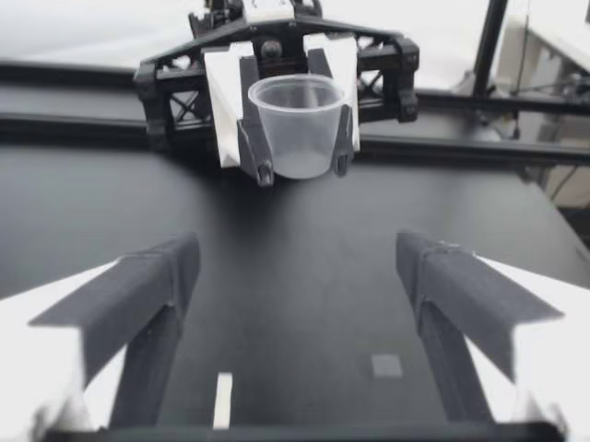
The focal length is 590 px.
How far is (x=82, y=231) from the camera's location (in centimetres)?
48.4

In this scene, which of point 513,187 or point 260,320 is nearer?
point 260,320

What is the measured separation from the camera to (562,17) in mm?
1251

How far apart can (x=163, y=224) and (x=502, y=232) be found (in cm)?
30.3

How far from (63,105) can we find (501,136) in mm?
535

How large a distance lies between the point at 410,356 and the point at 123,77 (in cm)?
54.6

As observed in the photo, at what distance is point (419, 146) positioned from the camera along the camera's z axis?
65.0 centimetres

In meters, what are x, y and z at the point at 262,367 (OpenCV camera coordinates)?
(-0.033, 0.096, 0.376)

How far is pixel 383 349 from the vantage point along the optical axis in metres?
0.400

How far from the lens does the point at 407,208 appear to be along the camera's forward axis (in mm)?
560

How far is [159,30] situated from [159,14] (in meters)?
0.025

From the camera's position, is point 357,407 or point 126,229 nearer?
point 357,407

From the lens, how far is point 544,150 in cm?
65.9

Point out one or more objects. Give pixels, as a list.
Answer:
- held cup [297,124]

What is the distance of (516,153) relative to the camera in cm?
66.3

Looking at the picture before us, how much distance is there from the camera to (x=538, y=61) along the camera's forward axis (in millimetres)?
1285

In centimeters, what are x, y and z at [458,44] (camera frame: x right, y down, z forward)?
(20.7, -24.7, 83.7)
